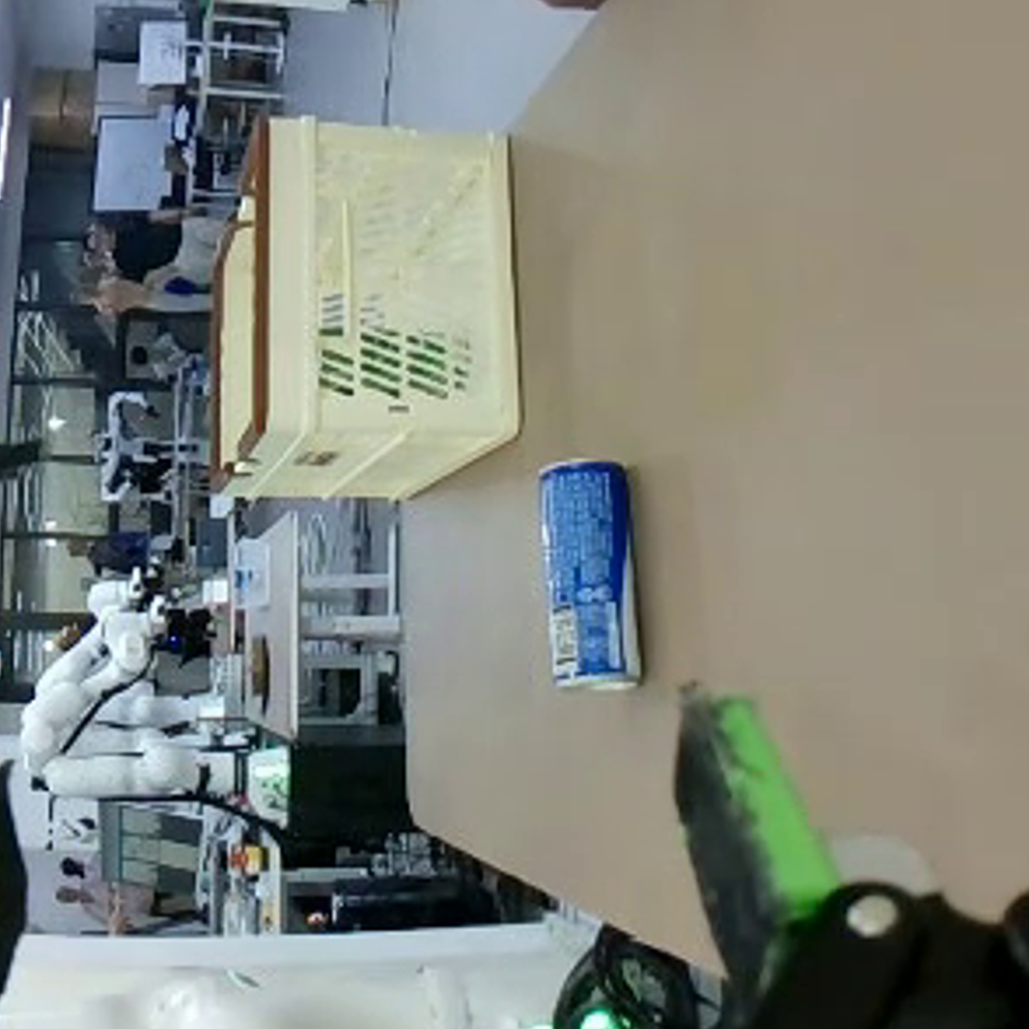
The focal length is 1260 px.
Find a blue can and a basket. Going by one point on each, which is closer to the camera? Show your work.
Blue can: at (582, 491), depth ≈ 74.1 cm
Basket: at (365, 288), depth ≈ 95.0 cm
Compare the depths: 74.1 < 95.0
Answer: blue can
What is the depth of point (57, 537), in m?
4.85
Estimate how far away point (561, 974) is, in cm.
104.8
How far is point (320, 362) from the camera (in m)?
0.93
